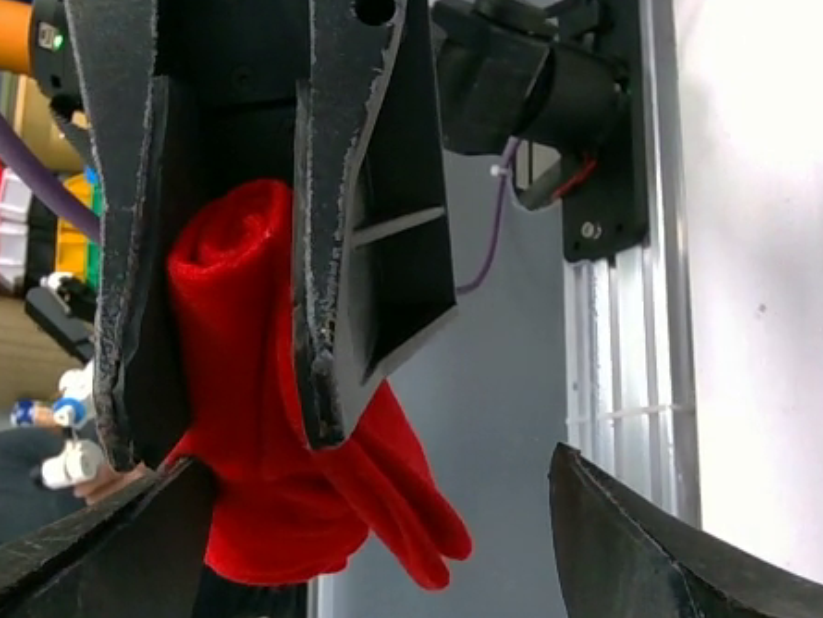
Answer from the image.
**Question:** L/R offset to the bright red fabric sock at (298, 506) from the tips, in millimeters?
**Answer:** left 14 millimeters

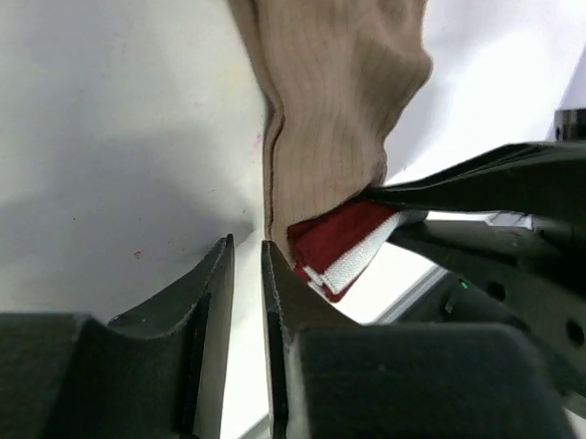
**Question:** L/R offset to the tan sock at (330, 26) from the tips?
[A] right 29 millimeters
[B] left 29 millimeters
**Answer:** [A]

